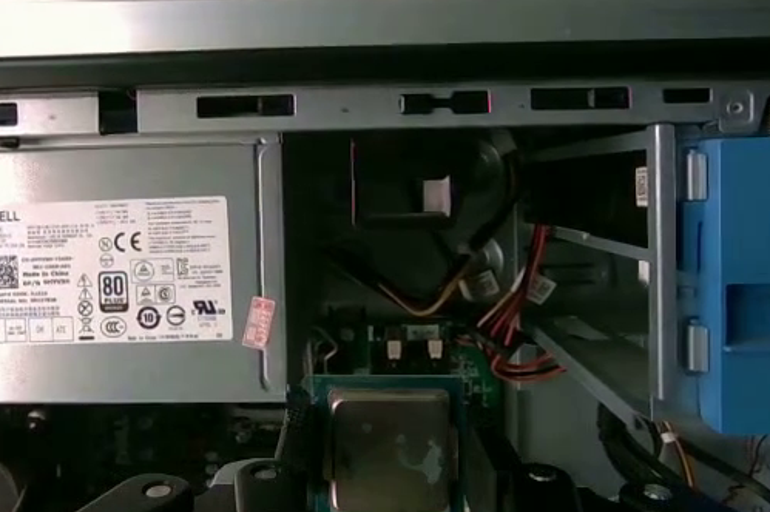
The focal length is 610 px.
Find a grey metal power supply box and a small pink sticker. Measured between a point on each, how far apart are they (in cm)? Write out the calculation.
Grey metal power supply box: pixel (90, 272), depth ≈ 18.1 cm
Small pink sticker: pixel (261, 309), depth ≈ 18.0 cm
Offset across the image ≈ 5.2 cm
Depth offset = 18.1 - 18.0 = 0.1 cm
Straight-line distance = √(offset across the image² + depth offset²) = √(5.2² + 0.1²) = 5.2 cm
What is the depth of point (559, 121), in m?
0.168
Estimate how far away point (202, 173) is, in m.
0.179
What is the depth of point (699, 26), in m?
0.327
